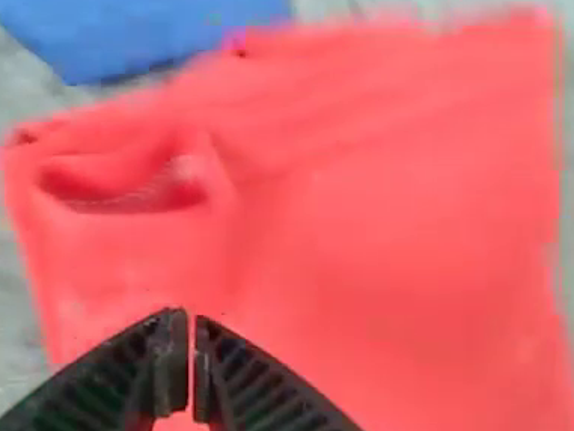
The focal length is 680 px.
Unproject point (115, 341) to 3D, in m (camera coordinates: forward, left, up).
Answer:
(0.117, 0.030, -0.022)

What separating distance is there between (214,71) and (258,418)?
0.340 ft

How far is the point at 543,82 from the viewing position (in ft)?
0.645

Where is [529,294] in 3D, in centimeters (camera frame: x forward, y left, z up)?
(20.7, -7.1, -2.3)

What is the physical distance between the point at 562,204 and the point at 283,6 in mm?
103

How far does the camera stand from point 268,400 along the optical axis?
10.7 centimetres

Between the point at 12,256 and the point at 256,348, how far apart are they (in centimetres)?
9.6

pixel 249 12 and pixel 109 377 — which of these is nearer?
pixel 109 377

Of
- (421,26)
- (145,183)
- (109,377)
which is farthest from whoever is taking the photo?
(421,26)

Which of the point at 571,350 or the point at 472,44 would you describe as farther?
the point at 571,350

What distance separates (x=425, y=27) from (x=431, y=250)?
0.062m

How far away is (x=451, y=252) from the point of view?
0.645ft

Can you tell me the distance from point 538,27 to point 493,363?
98 millimetres

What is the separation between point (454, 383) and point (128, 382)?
0.126 m

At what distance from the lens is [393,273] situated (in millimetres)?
195

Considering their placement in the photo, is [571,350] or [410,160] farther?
[571,350]

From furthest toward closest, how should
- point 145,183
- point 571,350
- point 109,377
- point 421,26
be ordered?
1. point 571,350
2. point 421,26
3. point 145,183
4. point 109,377

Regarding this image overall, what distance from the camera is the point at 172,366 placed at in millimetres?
119

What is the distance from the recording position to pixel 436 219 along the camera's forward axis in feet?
0.637

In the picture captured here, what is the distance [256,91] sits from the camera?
181mm

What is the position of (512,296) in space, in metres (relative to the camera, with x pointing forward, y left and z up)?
(0.205, -0.066, -0.024)

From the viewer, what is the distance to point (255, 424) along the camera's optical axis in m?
0.101

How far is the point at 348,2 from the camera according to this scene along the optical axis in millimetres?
188
